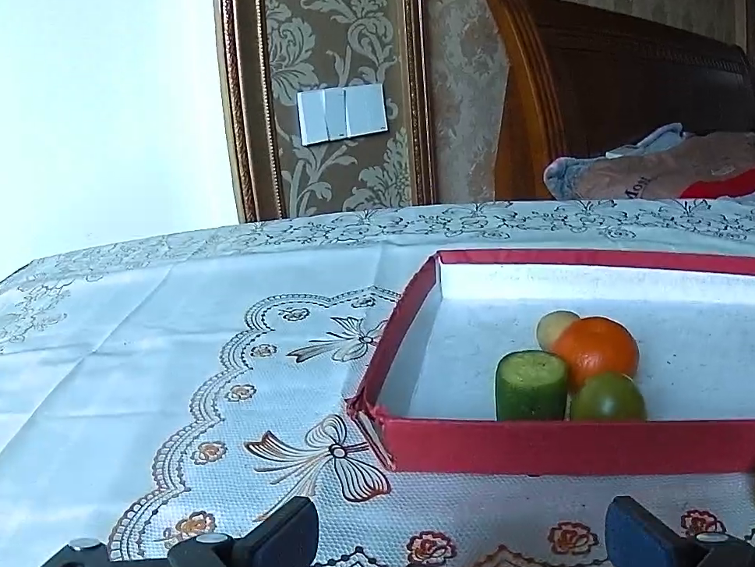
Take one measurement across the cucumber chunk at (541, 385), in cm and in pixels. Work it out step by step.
Actual size ≈ 3.2 cm
Edges: (495, 385), (567, 385)
Size in the image = 567 - 495 = 72 px
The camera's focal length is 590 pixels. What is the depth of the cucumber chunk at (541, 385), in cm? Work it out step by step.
Depth = focal length * actual size / size in the image = 590 * 3.2 / 72 = 26.2 cm
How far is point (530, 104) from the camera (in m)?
1.154
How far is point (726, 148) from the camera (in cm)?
148.7
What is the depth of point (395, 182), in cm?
104.5
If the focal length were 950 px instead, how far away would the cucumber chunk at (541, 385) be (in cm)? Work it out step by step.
Depth = focal length * actual size / size in the image = 950 * 3.2 / 72 = 42.2 cm
